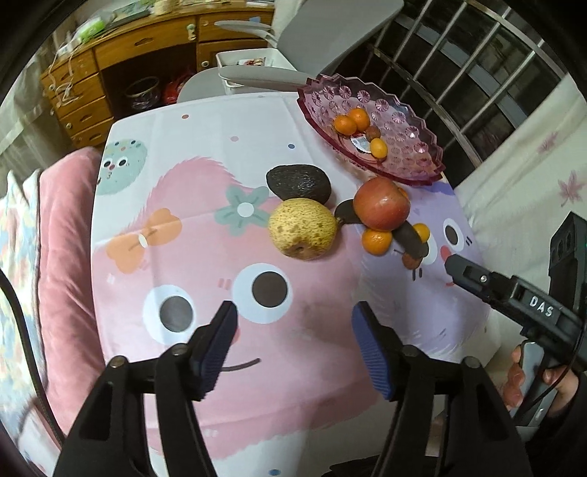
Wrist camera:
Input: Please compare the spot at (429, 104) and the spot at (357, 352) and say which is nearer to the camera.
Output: the spot at (357, 352)
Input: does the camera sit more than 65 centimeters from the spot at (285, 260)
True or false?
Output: false
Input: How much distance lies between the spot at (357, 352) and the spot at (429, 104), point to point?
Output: about 66.6 centimeters
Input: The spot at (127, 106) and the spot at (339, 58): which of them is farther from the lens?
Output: the spot at (127, 106)
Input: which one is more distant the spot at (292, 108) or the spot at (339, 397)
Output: the spot at (292, 108)
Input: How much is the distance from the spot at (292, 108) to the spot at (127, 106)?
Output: about 125.7 centimeters
